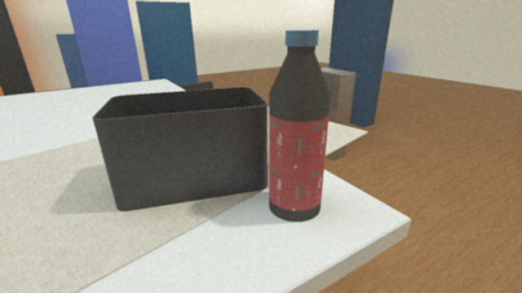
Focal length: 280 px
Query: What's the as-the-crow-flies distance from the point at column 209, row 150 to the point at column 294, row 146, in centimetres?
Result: 10.4 cm
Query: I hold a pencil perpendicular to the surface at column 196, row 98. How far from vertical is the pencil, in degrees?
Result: 90°
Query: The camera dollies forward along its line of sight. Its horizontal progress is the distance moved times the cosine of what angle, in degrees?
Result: 24°
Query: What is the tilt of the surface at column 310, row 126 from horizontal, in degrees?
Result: 90°
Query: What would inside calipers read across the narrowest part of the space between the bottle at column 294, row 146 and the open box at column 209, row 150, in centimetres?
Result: 1.8 cm
